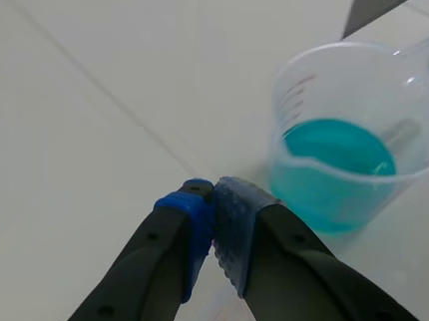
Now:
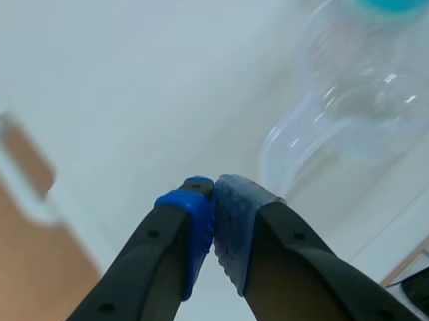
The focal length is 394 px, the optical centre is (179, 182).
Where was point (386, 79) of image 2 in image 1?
hidden
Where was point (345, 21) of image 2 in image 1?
hidden
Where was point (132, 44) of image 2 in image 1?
[32, 208]
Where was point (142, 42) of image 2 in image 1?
[45, 207]
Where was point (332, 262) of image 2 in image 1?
on the gripper
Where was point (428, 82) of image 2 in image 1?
hidden
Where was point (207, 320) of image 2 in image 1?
out of view
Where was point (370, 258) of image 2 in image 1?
out of view
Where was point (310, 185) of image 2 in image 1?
out of view
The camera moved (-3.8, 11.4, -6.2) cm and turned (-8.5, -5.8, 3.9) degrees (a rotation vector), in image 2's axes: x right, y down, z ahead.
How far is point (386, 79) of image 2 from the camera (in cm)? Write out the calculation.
In image 1: hidden, so can't triangulate
Estimated depth ≈ 30.7 cm
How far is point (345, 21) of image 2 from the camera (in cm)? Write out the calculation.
In image 1: hidden, so can't triangulate
Estimated depth ≈ 32.6 cm
